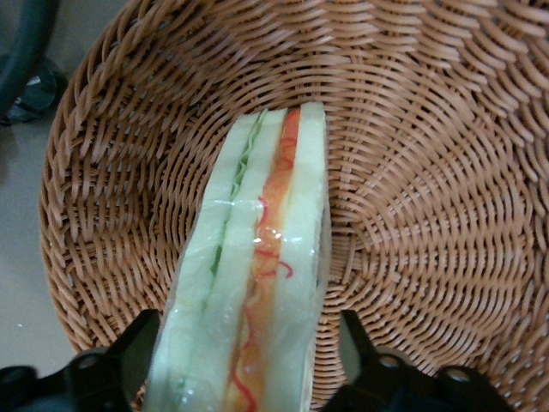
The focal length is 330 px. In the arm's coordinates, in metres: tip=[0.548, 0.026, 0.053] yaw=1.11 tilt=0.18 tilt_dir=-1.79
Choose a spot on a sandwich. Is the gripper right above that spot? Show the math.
Sandwich: at (257, 258)
Going straight down, the gripper lands at: (267, 283)
Gap right in the image ≈ 0.011 m (measured in the arm's xy plane; from this camera angle, the point appears left of the landing spot)
Gap up in the image ≈ 0.042 m
Image right, in the arm's axes = (cos(yaw), sin(yaw)) = (cos(1.11), sin(1.11)) = (0.445, 0.896)
Image up, in the arm's axes = (-sin(yaw), cos(yaw)) = (-0.896, 0.445)
Move = gap right × image right + gap up × image up = 0.011 × (0.445, 0.896) + 0.042 × (-0.896, 0.445) = (-0.033, 0.029) m
Goal = tip + move = (0.548, 0.026) + (-0.033, 0.029) = (0.515, 0.055) m
Distance to move = √((-0.033)² + 0.029²) = 0.044 m
Lined up (within 0.02 m)? 0.044 ≥ 0.02, so no
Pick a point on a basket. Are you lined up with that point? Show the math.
Basket: at (428, 172)
Going straight down, the gripper lands at: (267, 283)
Gap right in the image ≈ 0.087 m
Gap up in the image ≈ 0.068 m
Image right, in the arm's axes = (cos(yaw), sin(yaw)) = (cos(1.11), sin(1.11)) = (0.445, 0.896)
Image up, in the arm's axes = (-sin(yaw), cos(yaw)) = (-0.896, 0.445)
Move = gap right × image right + gap up × image up = 0.087 × (0.445, 0.896) + 0.068 × (-0.896, 0.445) = (-0.022, 0.108) m
Goal = tip + move = (0.548, 0.026) + (-0.022, 0.108) = (0.526, 0.134) m
Distance to move = √((-0.022)² + 0.108²) = 0.110 m
Lined up (within 0.02 m)? 0.110 ≥ 0.02, so no
